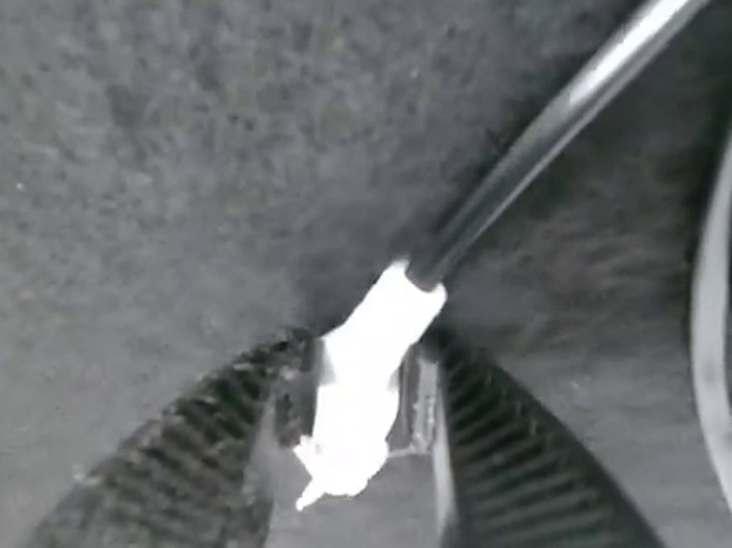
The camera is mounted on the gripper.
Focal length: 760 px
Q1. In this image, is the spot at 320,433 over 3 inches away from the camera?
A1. Yes.

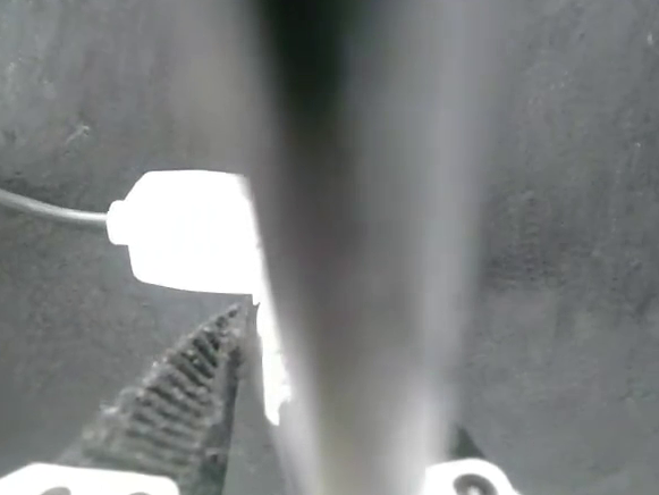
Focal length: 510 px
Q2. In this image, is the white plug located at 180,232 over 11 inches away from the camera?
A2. No.

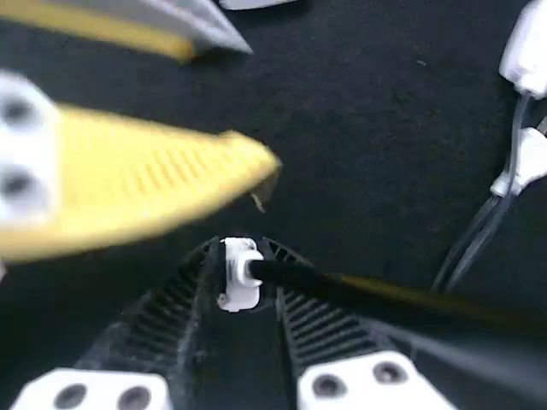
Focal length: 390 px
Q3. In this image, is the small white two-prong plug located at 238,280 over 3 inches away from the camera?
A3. Yes.

